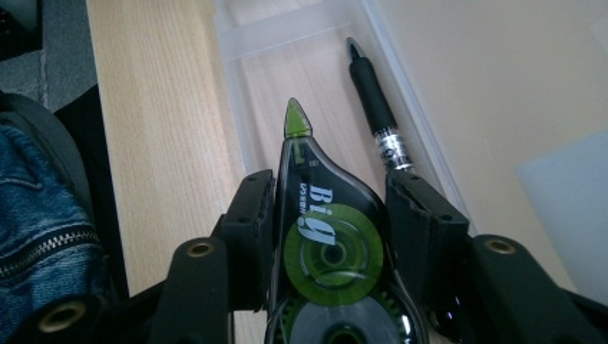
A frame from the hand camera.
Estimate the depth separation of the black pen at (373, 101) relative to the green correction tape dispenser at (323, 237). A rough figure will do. About 6 centimeters.
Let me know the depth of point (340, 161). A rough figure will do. About 14 centimeters.
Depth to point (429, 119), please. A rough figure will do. About 15 centimeters.
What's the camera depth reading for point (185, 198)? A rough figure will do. About 15 centimeters.
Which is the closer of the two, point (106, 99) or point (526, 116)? Point (526, 116).
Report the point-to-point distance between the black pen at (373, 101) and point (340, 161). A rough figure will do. About 3 centimeters.
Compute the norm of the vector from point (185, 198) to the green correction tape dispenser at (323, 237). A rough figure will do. About 9 centimeters.
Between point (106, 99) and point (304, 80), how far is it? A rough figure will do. About 11 centimeters.
